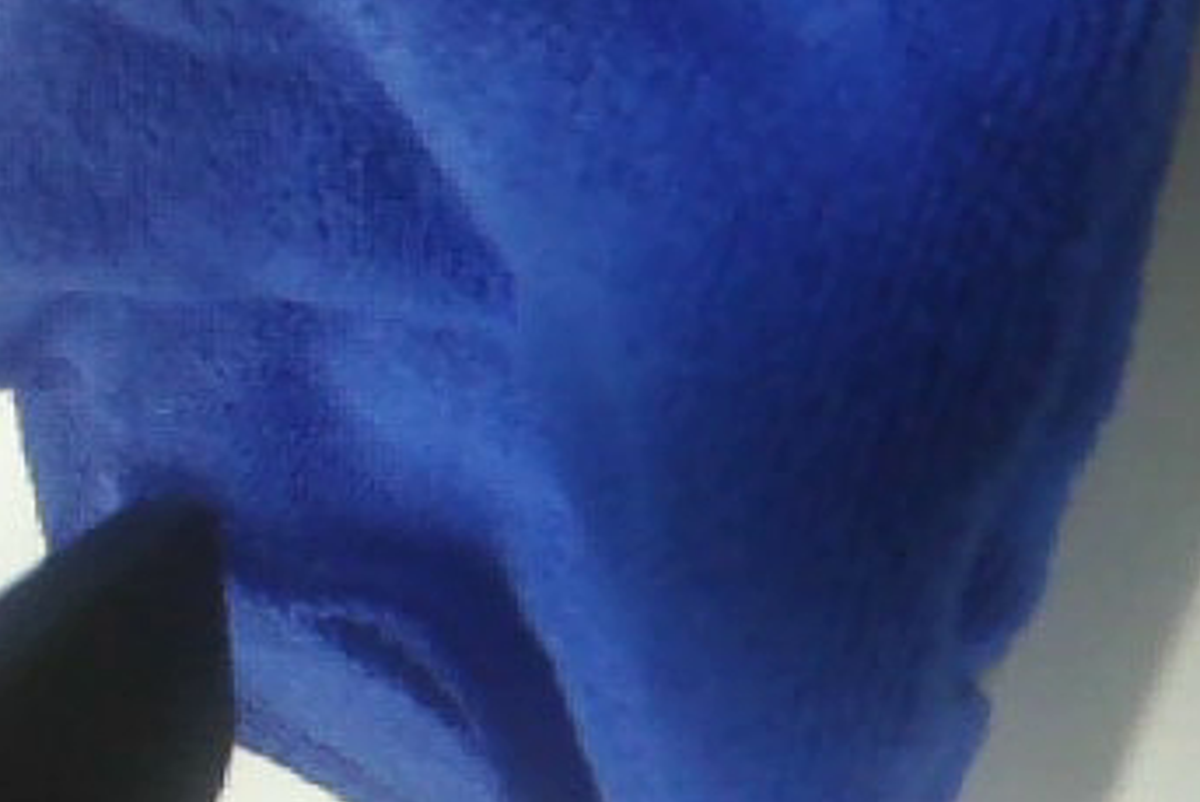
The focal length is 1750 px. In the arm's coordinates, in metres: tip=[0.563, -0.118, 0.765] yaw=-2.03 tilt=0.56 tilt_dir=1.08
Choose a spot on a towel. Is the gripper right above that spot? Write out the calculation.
Towel: at (582, 82)
Going straight down, the gripper lands at: (825, 615)
Offset right in the image ≈ -0.014 m
Offset up in the image ≈ 0.038 m
Image right, in the arm's axes = (cos(yaw), sin(yaw)) = (cos(-2.03), sin(-2.03)) = (-0.443, -0.896)
Image up, in the arm's axes = (-sin(yaw), cos(yaw)) = (0.896, -0.443)
Move = offset right × image right + offset up × image up = -0.014 × (-0.443, -0.896) + 0.038 × (0.896, -0.443) = (0.040, -0.004) m
New position = tip + move = (0.563, -0.118) + (0.040, -0.004) = (0.603, -0.122) m
Distance to move = √(0.040² + (-0.004)²) = 0.040 m
Lined up (within 0.02 m)? 0.040 ≥ 0.02, so no
